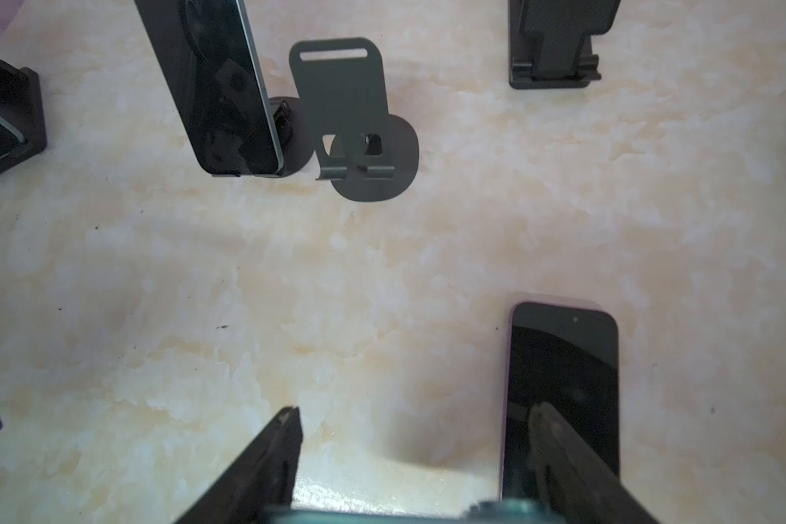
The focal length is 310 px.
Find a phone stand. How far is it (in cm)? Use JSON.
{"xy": [355, 167], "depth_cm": 22.0}
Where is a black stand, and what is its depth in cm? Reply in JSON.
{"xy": [561, 3], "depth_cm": 22.7}
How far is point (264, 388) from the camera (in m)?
0.24
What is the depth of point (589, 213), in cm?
24.3
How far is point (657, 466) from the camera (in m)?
0.20
